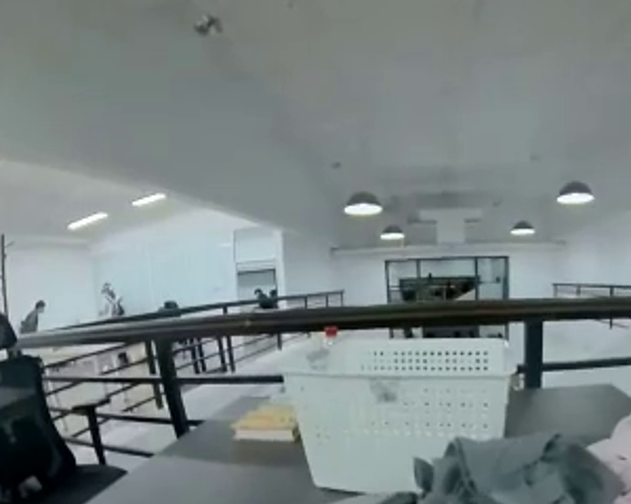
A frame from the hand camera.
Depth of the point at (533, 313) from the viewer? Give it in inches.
31.8 in
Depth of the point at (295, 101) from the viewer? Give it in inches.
161.8 in
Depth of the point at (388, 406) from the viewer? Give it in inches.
15.5 in
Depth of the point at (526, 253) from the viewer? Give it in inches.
235.1 in
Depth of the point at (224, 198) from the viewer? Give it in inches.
158.4 in
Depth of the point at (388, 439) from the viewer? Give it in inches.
15.5 in
